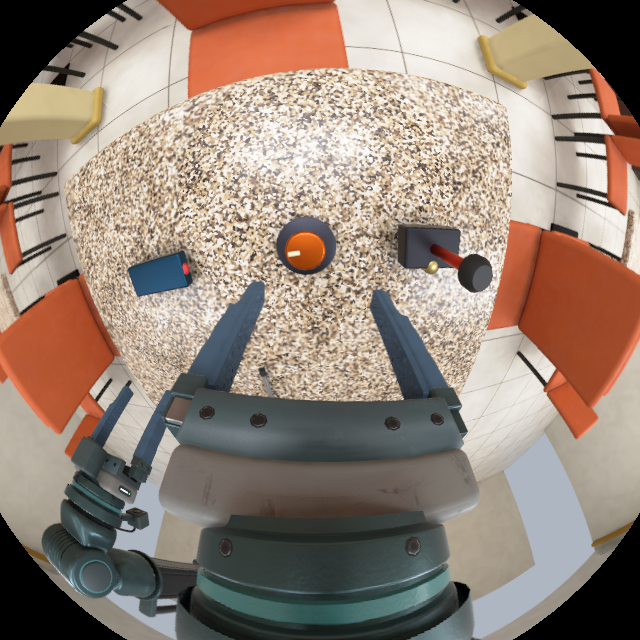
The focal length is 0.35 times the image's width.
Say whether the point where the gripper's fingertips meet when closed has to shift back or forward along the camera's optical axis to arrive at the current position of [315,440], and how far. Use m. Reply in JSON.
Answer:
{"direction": "back", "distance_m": 0.116}

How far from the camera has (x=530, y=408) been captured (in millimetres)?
2120

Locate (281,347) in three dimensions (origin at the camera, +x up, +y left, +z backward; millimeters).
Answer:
(-53, 74, -425)

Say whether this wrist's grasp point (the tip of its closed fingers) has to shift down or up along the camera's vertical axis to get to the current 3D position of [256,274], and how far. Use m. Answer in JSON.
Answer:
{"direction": "up", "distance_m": 0.055}

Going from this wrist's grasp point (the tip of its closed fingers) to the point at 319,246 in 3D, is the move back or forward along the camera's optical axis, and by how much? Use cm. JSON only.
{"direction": "forward", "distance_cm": 12.5}

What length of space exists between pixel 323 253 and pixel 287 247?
5.0cm

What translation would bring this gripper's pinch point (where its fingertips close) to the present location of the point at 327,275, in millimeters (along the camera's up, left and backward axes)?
(52, -13, -185)

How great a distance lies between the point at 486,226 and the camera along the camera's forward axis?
0.300 metres

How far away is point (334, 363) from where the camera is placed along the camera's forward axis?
44.8cm

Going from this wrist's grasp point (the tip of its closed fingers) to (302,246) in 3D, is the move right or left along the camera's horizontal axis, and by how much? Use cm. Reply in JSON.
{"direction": "left", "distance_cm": 2.3}

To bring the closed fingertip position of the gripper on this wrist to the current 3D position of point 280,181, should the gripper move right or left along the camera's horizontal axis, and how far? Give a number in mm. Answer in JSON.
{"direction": "left", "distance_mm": 55}

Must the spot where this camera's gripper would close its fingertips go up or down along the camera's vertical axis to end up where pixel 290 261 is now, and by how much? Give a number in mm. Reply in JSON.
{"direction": "up", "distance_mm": 62}

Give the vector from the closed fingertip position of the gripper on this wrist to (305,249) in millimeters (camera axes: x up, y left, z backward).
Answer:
(77, 19, -127)

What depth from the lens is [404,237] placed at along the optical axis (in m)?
0.274

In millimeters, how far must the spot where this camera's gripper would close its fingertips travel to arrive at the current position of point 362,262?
200

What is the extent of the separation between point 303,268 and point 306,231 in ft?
0.172

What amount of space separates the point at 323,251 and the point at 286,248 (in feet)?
0.166

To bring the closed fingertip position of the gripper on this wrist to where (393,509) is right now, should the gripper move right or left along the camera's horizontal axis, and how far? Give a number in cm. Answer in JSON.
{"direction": "right", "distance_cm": 1.7}

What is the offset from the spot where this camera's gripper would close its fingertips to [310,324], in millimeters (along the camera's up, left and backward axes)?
(-27, 16, -232)

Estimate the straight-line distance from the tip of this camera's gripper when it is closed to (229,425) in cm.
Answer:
12.7
